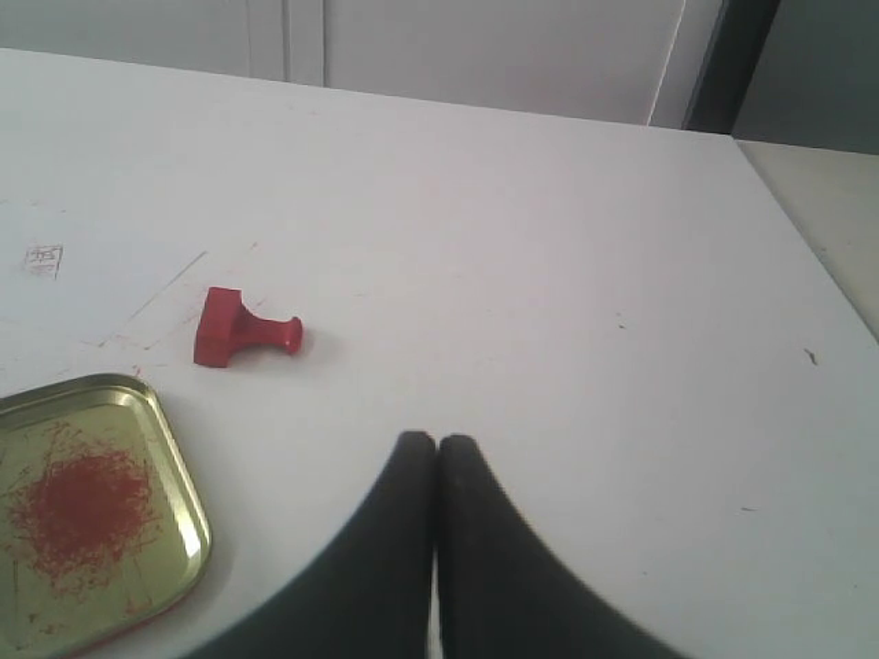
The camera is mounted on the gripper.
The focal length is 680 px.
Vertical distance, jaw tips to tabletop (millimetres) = 157
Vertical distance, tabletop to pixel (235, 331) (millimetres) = 16
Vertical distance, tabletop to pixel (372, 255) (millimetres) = 0
